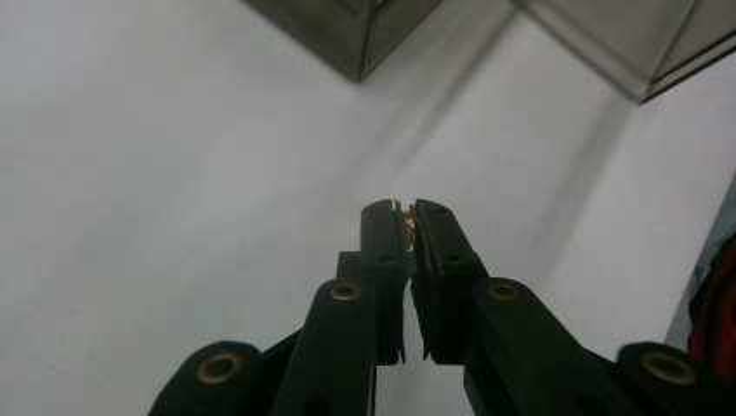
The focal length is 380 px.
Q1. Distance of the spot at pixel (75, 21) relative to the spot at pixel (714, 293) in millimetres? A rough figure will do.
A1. 409 millimeters

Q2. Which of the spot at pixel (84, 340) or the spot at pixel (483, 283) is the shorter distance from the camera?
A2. the spot at pixel (483, 283)

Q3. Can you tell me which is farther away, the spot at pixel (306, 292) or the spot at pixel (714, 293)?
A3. the spot at pixel (714, 293)

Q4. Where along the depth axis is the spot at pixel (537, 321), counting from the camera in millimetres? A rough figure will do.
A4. 63 millimeters

